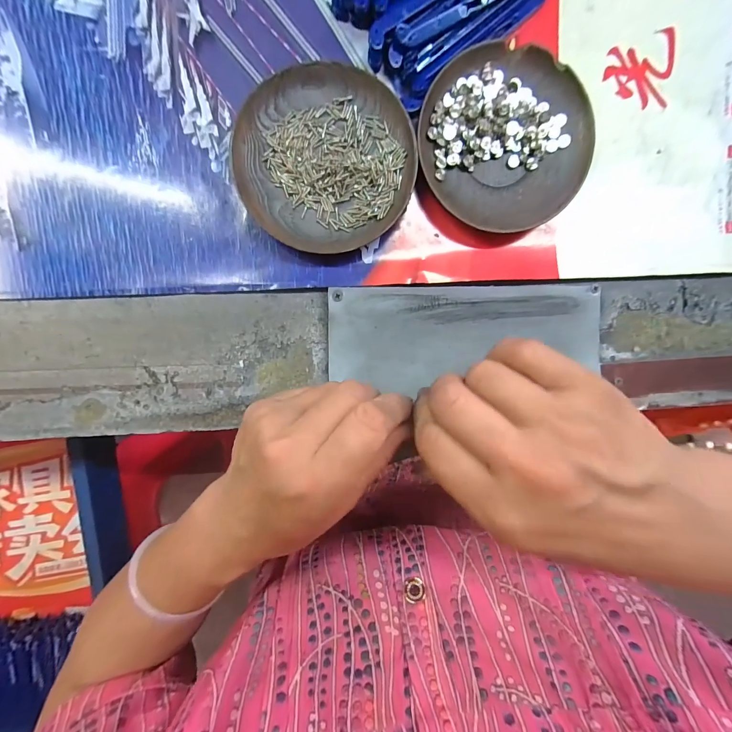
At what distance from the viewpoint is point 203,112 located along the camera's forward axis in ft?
0.75

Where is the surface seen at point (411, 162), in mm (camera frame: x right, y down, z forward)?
(30, -134, 220)

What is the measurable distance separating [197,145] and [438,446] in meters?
0.25

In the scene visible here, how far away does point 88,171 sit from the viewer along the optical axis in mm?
225

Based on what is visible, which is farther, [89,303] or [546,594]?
[89,303]

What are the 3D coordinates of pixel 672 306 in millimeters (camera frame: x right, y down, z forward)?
(230, -45, 251)

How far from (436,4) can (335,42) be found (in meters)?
0.07

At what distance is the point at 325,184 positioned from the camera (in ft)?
0.74

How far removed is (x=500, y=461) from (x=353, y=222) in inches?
6.99

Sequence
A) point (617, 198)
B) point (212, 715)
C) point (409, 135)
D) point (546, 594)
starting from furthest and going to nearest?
point (617, 198), point (409, 135), point (546, 594), point (212, 715)

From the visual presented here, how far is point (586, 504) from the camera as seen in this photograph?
12.0cm

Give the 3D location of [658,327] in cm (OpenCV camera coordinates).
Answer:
(22.2, -2.9, 25.4)

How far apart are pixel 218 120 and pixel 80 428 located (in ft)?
0.79

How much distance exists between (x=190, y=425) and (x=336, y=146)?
222 mm

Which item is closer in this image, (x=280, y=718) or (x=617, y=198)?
(x=280, y=718)

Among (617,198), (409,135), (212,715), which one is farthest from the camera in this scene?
(617,198)

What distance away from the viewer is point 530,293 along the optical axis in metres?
0.24

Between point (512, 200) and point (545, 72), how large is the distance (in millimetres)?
81

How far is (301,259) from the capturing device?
0.774ft

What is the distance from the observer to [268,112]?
0.22 meters

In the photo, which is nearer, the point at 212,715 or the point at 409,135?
the point at 212,715

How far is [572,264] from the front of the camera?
0.24m

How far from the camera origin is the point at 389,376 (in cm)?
24.1
